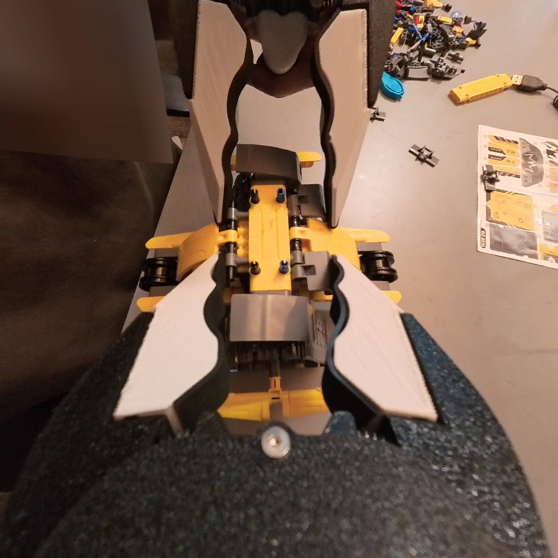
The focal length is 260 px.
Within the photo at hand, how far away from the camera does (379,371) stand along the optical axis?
70 mm

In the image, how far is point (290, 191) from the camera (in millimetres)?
172

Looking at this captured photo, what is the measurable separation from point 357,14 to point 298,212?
0.096m

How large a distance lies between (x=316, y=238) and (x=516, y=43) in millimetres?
547

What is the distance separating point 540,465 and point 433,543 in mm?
293

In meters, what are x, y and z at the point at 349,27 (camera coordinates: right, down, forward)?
(0.034, -0.121, 0.123)

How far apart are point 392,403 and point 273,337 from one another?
0.231ft

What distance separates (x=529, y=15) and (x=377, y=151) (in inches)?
16.07

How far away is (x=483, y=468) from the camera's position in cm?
5.1

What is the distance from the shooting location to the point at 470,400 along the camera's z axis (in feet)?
0.207

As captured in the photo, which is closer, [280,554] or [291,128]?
[280,554]

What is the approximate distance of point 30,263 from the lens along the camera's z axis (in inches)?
7.35

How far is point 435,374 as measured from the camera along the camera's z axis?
6.9 centimetres

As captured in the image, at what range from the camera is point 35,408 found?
1.003 feet

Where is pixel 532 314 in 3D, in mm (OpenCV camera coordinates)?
(261, 37, 259)

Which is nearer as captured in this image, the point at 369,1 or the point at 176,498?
the point at 176,498

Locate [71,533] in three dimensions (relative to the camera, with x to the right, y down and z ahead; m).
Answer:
(-0.033, 0.041, 0.041)

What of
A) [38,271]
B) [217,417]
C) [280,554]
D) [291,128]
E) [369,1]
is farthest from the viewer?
[291,128]

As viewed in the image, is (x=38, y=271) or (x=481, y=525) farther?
(x=38, y=271)

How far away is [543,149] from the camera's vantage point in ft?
1.079

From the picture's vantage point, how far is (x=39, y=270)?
7.60 inches

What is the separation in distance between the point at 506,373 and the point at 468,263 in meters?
0.113

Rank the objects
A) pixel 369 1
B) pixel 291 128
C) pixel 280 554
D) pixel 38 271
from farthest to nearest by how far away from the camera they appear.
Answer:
pixel 291 128
pixel 38 271
pixel 369 1
pixel 280 554
